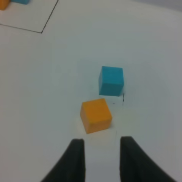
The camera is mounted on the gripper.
Prompt: What's the lateral misalignment of the blue cube @ [110, 80] relative to the jaws? Report lengths in centimetres. Number only. Count left as positive.
Response: -3.3

Prompt: Estimate how much forward motion is left before the fingertips draw level with the orange cube @ [95, 115]. Report lengths in centimetres. Number only.
Response: 22.6

